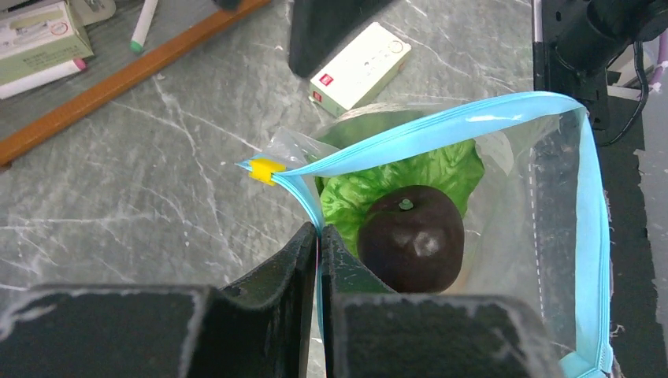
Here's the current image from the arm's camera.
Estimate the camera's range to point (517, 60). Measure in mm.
Somewhere near 423 millimeters.
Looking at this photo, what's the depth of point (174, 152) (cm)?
Roughly 38 centimeters.
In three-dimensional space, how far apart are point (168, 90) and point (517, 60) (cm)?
The distance is about 43 centimeters.
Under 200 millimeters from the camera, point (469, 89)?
no
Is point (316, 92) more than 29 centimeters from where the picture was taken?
yes
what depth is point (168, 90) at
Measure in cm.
It's about 40 centimeters away.
